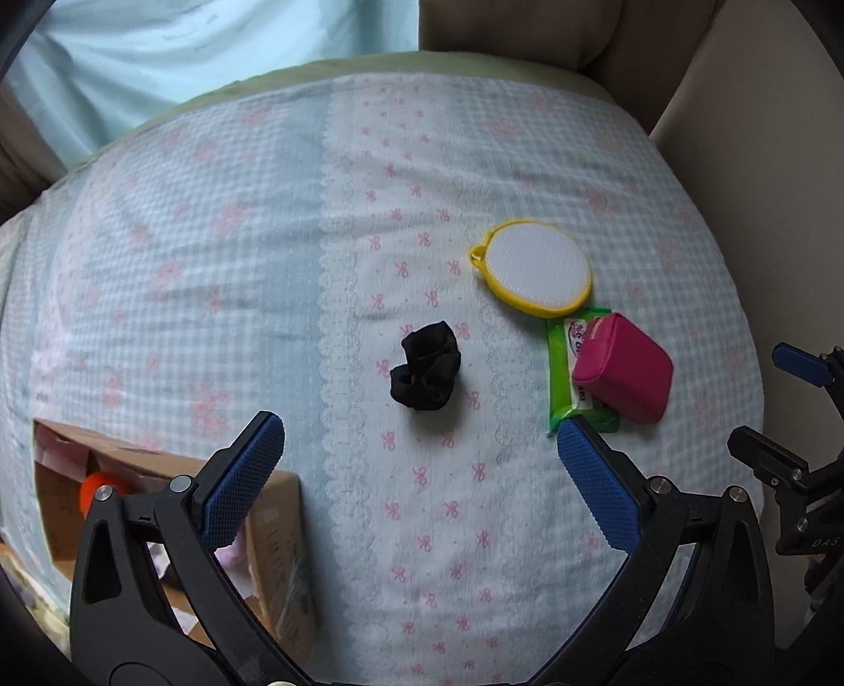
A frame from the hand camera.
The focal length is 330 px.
Q: For someone standing opposite the camera and facing it, is the black scrunchie to their left or right of the green wipes packet near (567,332)?
A: right
Q: If the image were flipped left-to-right, on which side of the green wipes packet near (567,332) would the black scrunchie be, right or left?
A: right
Q: To set a cup down as far from the bed cover near (250,253) as possible, which side of the image should it go on, left or right?
A: right
Q: Which vertical edge of the frame is not the closest one to the bed cover near (250,253), right or left?
A: right
